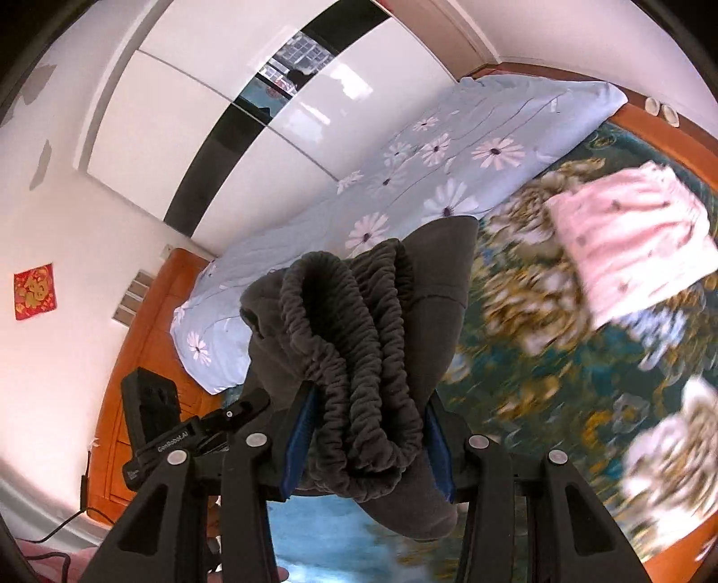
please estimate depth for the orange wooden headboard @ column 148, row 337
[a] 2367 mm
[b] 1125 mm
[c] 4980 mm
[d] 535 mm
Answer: b
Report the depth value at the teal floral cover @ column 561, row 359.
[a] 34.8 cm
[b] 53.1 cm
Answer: a
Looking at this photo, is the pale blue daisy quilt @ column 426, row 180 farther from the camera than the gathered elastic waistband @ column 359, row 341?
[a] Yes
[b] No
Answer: a
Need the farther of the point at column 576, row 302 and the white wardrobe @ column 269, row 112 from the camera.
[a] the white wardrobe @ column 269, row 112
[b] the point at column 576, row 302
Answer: a
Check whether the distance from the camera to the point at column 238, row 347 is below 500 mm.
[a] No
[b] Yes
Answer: a
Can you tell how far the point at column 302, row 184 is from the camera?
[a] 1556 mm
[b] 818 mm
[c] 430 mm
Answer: a
